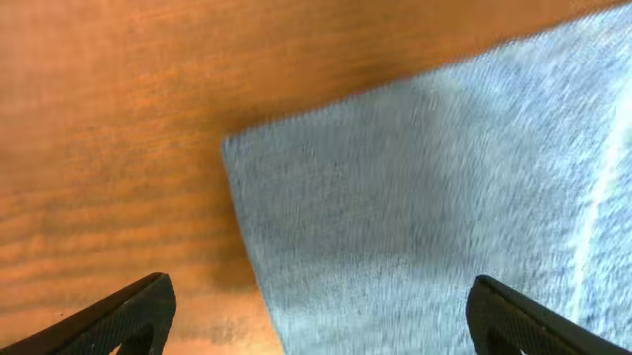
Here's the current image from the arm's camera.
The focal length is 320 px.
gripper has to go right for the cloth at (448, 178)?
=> Yes.
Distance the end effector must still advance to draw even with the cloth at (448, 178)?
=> Approximately 6.3 centimeters.
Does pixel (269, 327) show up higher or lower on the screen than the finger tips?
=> Lower.
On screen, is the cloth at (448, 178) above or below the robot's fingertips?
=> Above.
